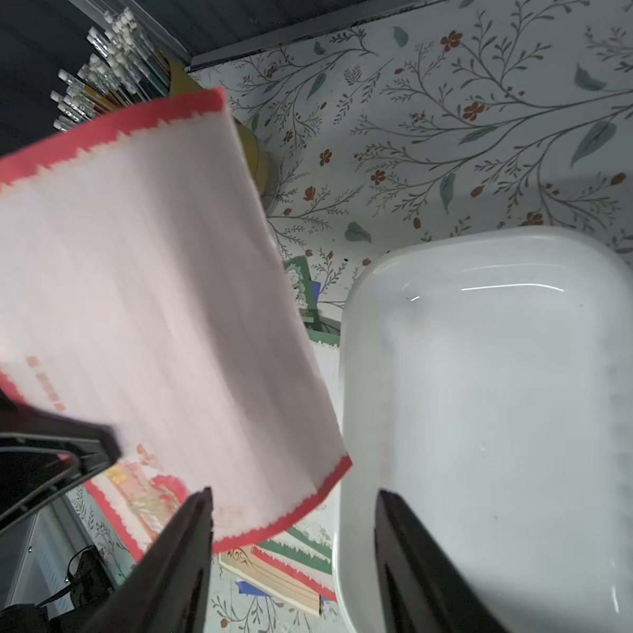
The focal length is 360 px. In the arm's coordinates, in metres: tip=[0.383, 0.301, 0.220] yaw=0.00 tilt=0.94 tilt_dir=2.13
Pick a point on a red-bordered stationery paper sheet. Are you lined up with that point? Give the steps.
Red-bordered stationery paper sheet: at (96, 256)
Spot straight below the gripper: (299, 512)
Offset right in the image ≈ -0.049 m
Offset up in the image ≈ 0.067 m
Image right, in the arm's axes = (cos(yaw), sin(yaw)) = (cos(0.00), sin(0.00)) = (1.000, 0.000)
Image up, in the arm's axes = (-sin(yaw), cos(yaw)) = (0.000, 1.000)
Move = offset right × image right + offset up × image up = -0.049 × (1.000, 0.000) + 0.067 × (0.000, 1.000) = (-0.049, 0.067) m
Goal = tip + move = (0.383, 0.301) + (-0.049, 0.067) = (0.334, 0.368) m
Length of the move = √((-0.049)² + 0.067²) = 0.083 m
Lined up (within 0.02 m)? 0.083 ≥ 0.02, so no
